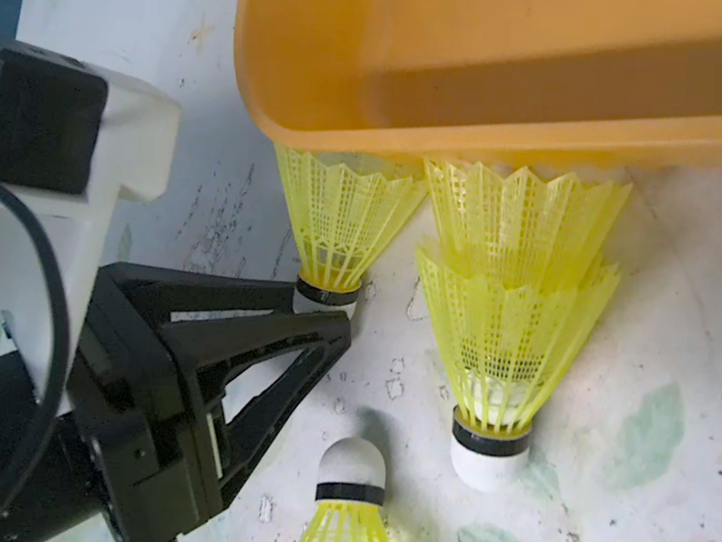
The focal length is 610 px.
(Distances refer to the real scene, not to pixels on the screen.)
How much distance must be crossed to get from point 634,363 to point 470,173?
0.080 metres

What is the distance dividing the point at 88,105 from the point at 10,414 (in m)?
0.088

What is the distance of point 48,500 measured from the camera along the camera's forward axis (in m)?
0.198

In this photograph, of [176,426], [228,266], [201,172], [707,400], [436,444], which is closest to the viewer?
[707,400]

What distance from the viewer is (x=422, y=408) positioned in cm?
24.2

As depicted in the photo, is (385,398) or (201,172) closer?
(385,398)

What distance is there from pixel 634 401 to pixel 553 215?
6.8cm

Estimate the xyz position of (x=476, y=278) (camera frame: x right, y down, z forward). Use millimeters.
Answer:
(34, 2, 171)

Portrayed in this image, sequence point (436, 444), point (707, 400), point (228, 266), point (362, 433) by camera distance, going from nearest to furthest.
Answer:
point (707, 400) < point (436, 444) < point (362, 433) < point (228, 266)

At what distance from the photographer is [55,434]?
19.9cm

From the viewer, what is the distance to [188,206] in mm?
367

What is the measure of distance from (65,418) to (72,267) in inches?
2.11

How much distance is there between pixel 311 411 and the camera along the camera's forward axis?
0.928 feet

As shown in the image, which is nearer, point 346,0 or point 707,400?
point 707,400

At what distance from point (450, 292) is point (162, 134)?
0.090 metres

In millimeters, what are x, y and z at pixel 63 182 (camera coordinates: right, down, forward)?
(-73, -21, 164)

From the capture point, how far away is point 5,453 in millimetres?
186

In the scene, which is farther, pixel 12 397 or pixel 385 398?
pixel 385 398

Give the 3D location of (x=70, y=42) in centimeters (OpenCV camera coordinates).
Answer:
(-21.9, -16.5, 50.1)

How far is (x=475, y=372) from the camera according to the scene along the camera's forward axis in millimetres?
185

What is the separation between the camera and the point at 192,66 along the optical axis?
38.4cm

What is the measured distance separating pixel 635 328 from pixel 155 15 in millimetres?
366

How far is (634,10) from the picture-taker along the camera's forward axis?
0.200 meters
